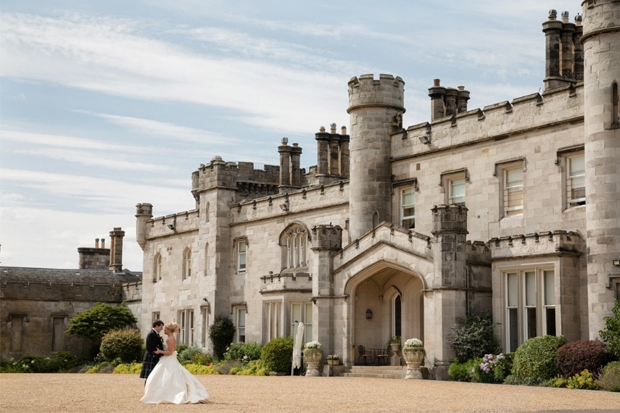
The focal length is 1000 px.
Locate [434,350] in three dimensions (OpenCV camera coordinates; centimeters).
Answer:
(342, 394, 2741)

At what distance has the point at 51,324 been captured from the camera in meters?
46.5

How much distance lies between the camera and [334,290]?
31641 mm

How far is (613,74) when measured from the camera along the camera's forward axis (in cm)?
2517

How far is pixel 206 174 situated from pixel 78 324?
956cm

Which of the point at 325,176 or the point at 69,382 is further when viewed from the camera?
the point at 325,176

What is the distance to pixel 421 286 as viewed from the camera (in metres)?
31.5

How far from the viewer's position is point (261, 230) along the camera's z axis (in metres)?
39.6

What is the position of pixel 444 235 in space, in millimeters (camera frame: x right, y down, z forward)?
(3644, 798, 27188)

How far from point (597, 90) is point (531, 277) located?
5141mm

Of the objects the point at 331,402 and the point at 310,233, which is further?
the point at 310,233

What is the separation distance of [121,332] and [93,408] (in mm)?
26996

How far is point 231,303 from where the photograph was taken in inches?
1596

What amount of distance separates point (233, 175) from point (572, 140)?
17.6m

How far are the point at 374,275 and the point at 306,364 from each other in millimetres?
3538

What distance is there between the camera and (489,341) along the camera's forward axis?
2648cm

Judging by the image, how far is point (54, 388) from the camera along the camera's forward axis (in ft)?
79.0

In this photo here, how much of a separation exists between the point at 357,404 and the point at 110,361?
26911 millimetres

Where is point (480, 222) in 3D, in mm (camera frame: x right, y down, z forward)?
(5081, 487, 29844)

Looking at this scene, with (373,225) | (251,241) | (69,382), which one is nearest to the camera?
(69,382)

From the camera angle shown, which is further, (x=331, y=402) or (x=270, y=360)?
(x=270, y=360)

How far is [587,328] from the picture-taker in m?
25.6

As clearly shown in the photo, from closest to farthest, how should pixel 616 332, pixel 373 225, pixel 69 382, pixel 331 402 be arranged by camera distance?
1. pixel 331 402
2. pixel 616 332
3. pixel 69 382
4. pixel 373 225
